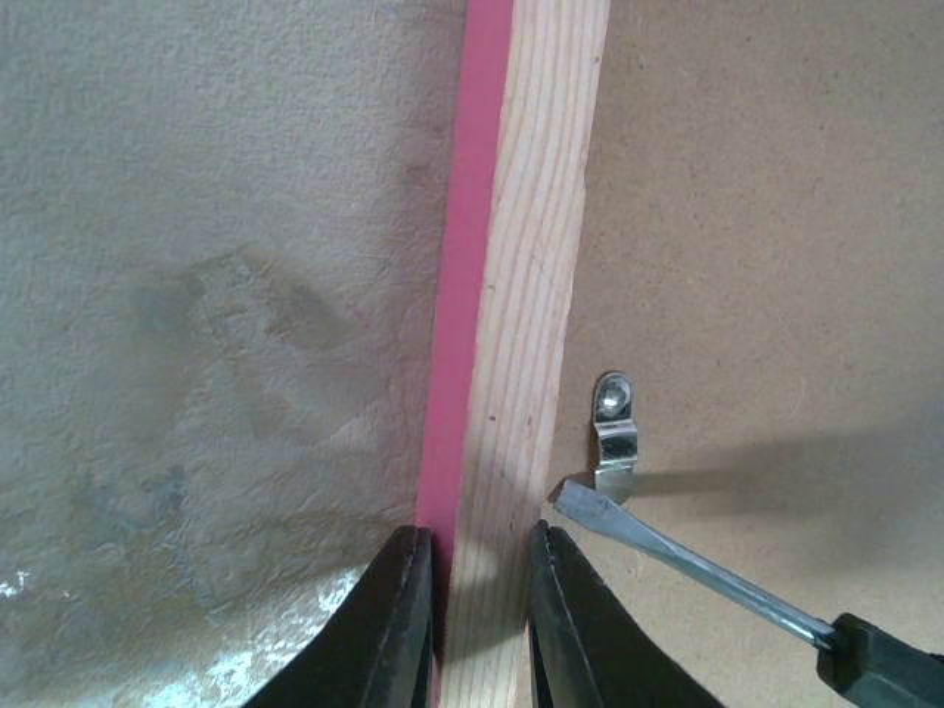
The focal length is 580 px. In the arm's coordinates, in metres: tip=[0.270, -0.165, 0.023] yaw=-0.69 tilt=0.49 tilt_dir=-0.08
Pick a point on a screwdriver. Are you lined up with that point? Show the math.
Screwdriver: pixel (870, 667)
Where the gripper would land: (481, 559)
Error right in the image: about 0.048 m
Error up in the image: about -0.011 m
Image right, in the arm's axes = (cos(yaw), sin(yaw)) = (cos(-0.69), sin(-0.69)) = (0.771, -0.637)
Image up, in the arm's axes = (-sin(yaw), cos(yaw)) = (0.637, 0.771)
Move = error right * image right + error up * image up = 0.048 * (0.771, -0.637) + (-0.011) * (0.637, 0.771) = (0.030, -0.039) m
New position = tip + move = (0.270, -0.165) + (0.030, -0.039) = (0.300, -0.204) m
Length of the move = sqrt(0.030^2 + (-0.039)^2) = 0.049 m
Lined up (within 0.02 m)? 0.049 >= 0.02, so no
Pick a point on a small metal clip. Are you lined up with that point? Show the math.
Small metal clip: pixel (617, 435)
Where the gripper would land: (481, 559)
Error right in the image: about 0.026 m
Error up in the image: about 0.019 m
Image right, in the arm's axes = (cos(yaw), sin(yaw)) = (cos(-0.69), sin(-0.69)) = (0.771, -0.637)
Image up, in the arm's axes = (-sin(yaw), cos(yaw)) = (0.637, 0.771)
Move = error right * image right + error up * image up = 0.026 * (0.771, -0.637) + 0.019 * (0.637, 0.771) = (0.032, -0.002) m
New position = tip + move = (0.270, -0.165) + (0.032, -0.002) = (0.302, -0.167) m
Length of the move = sqrt(0.032^2 + (-0.002)^2) = 0.032 m
Lined up (within 0.02 m)? 0.032 >= 0.02, so no
